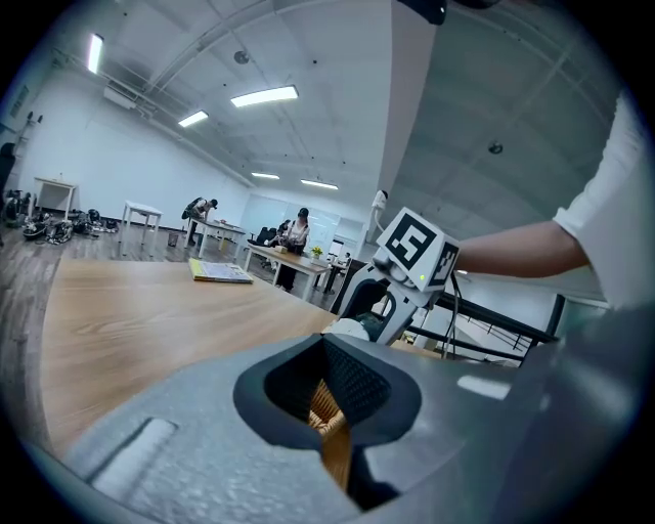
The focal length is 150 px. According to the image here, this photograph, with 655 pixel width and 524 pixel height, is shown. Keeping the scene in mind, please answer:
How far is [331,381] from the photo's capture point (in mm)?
89

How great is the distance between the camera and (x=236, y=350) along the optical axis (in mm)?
277

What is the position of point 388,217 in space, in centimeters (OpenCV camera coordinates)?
(247.8, -158.2, 548.6)

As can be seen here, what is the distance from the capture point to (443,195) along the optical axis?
11.120ft

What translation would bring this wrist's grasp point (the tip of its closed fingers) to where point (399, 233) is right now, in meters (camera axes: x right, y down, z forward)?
(0.086, -0.085, 0.067)

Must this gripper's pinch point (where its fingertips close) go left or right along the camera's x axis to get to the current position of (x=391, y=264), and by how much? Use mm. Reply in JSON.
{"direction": "right", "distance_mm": 83}

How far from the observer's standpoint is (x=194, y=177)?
372.7 cm

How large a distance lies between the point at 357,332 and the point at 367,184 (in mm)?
5611

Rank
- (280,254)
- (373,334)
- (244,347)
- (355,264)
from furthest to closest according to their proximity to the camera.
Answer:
(280,254) > (355,264) > (244,347) > (373,334)

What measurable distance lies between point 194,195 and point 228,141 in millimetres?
2175

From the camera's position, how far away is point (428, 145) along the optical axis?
7.384 ft

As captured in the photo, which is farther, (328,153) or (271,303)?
(328,153)

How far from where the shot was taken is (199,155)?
3.57 m

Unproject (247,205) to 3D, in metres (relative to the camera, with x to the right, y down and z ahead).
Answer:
(-3.096, -2.217, 5.788)

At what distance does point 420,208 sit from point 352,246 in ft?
8.76

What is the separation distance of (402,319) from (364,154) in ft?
14.56

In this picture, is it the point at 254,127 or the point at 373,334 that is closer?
the point at 373,334

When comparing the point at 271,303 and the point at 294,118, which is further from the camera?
the point at 294,118

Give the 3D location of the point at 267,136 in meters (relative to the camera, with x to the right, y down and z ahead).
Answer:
(-1.589, -3.543, 3.633)

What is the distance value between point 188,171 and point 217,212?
1.73 meters

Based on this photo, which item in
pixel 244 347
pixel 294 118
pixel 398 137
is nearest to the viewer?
pixel 244 347

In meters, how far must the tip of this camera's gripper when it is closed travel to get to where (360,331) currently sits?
0.12

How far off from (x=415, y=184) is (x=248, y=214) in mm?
5893

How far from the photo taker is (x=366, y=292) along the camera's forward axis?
250 millimetres

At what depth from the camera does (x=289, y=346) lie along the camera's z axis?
86 millimetres

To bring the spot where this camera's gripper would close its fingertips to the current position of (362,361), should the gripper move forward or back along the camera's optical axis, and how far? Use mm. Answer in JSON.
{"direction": "back", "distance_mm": 39}

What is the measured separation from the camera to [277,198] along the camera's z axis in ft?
18.60
